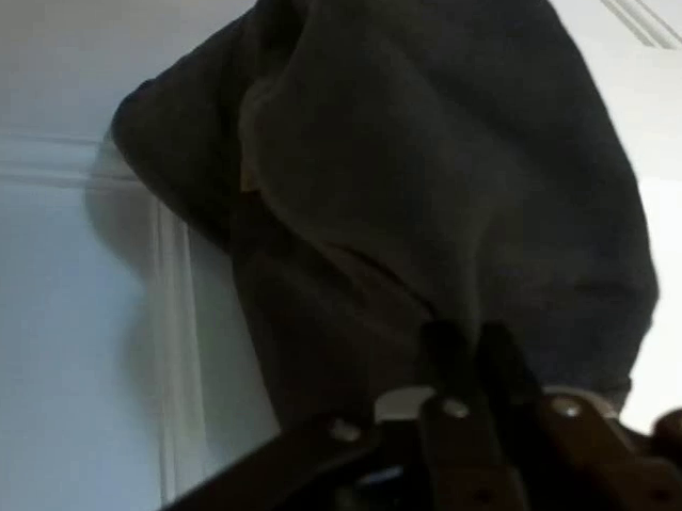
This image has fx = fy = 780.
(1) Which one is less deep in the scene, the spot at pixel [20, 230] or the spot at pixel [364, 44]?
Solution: the spot at pixel [364, 44]
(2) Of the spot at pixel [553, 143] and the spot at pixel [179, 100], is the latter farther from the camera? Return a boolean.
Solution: true
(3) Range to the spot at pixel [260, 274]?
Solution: about 23.3 centimetres
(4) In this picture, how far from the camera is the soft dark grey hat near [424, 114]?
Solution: about 19.2 centimetres
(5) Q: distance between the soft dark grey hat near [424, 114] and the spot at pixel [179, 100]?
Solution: about 13.7 centimetres
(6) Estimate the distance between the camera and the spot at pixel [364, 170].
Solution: about 19.5 centimetres
